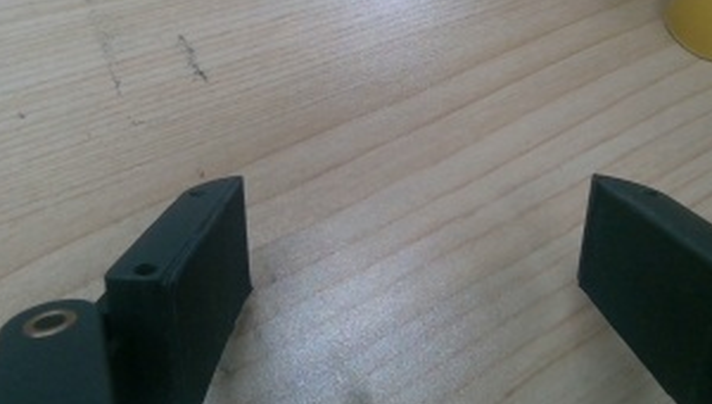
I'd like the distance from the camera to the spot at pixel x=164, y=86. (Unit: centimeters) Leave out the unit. 14.0
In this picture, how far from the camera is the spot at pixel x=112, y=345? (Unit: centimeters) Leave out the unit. 6.6
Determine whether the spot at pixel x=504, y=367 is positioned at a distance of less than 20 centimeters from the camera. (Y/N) Y.
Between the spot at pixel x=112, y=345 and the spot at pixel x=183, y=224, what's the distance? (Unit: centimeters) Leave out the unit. 1.9
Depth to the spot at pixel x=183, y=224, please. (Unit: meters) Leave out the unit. 0.077
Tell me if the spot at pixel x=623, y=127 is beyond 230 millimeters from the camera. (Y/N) N.
